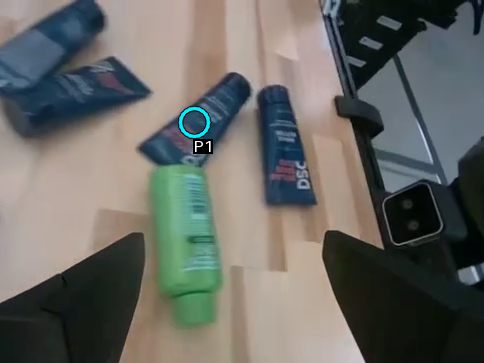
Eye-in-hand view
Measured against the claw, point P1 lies left.
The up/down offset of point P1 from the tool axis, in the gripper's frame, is 1.5cm up.
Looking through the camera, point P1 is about 24.8cm away.
